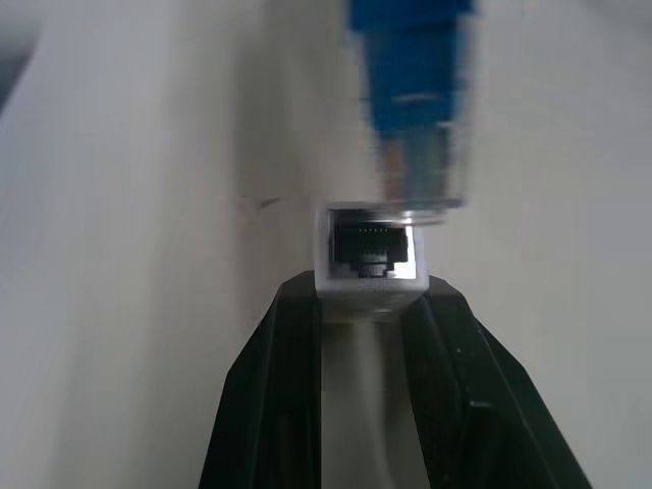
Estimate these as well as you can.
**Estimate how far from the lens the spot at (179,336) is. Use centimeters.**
10.9 cm

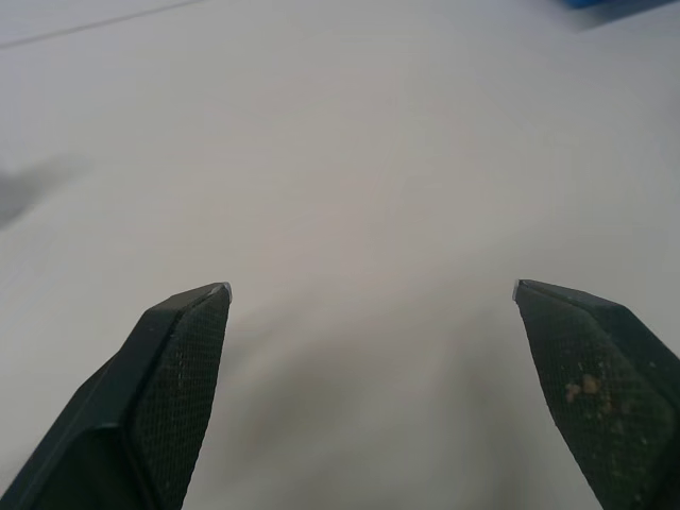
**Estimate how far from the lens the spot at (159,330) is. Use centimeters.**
7.0 cm

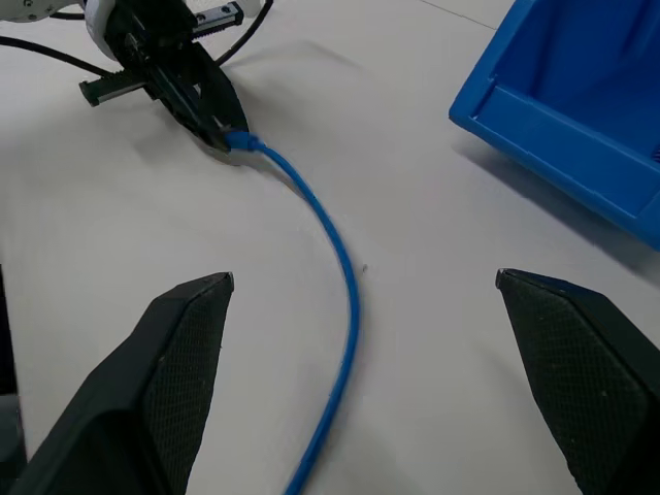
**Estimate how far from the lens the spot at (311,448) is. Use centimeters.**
14.7 cm

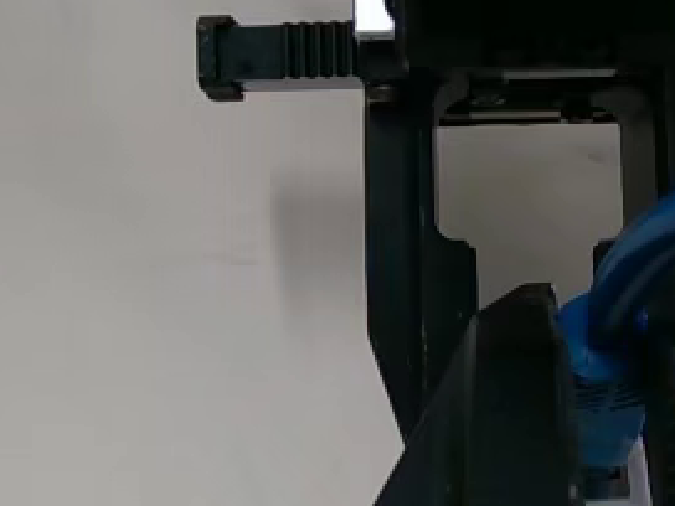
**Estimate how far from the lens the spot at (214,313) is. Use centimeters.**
19.9 cm

